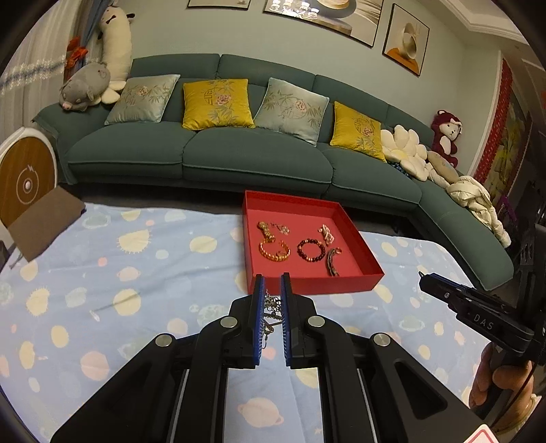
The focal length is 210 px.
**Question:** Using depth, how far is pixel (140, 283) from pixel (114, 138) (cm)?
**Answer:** Around 91.9 cm

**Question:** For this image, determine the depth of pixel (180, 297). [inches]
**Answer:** Around 10.8 in

